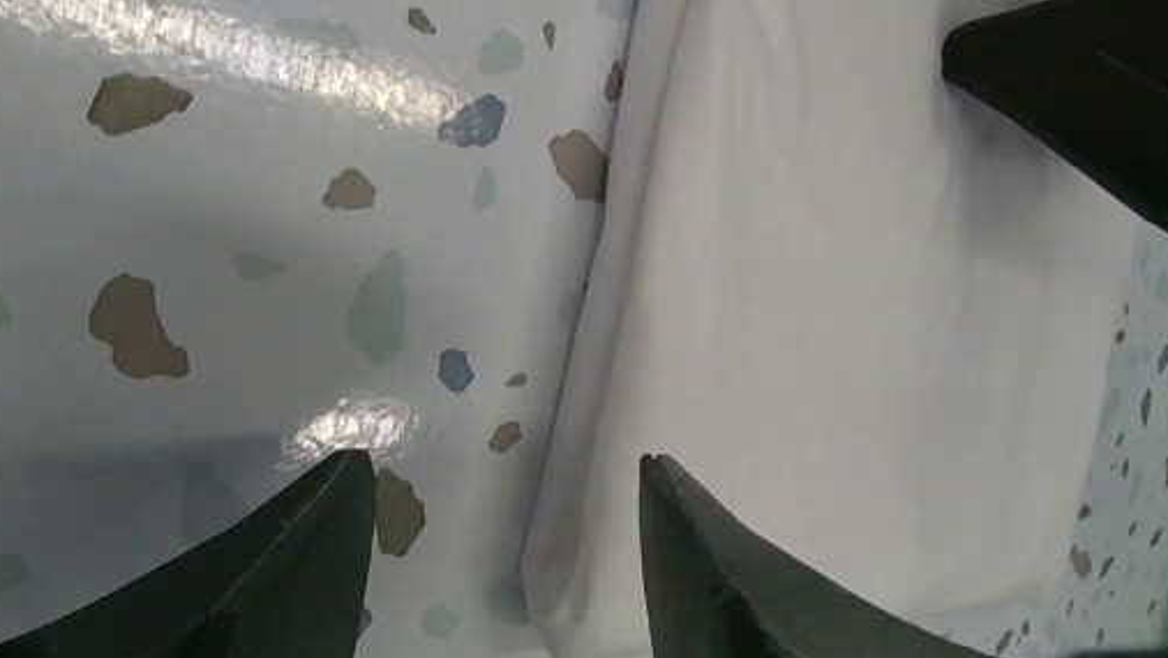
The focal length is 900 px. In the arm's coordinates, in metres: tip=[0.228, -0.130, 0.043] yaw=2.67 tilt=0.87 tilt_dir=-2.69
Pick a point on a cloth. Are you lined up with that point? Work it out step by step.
Cloth: at (852, 301)
Going straight down, the gripper lands at: (401, 418)
Error right in the picture: about 0.124 m
Error up in the picture: about 0.014 m
Picture right, in the arm's axes = (cos(yaw), sin(yaw)) = (cos(2.67), sin(2.67)) = (-0.891, 0.454)
Picture up, in the arm's axes = (-sin(yaw), cos(yaw)) = (-0.454, -0.891)
Move = error right * picture right + error up * picture up = 0.124 * (-0.891, 0.454) + 0.014 * (-0.454, -0.891) = (-0.117, 0.044) m
New position = tip + move = (0.228, -0.130) + (-0.117, 0.044) = (0.111, -0.086) m
Distance to move = sqrt((-0.117)^2 + 0.044^2) = 0.125 m
Lined up (within 0.02 m)? 0.125 >= 0.02, so no
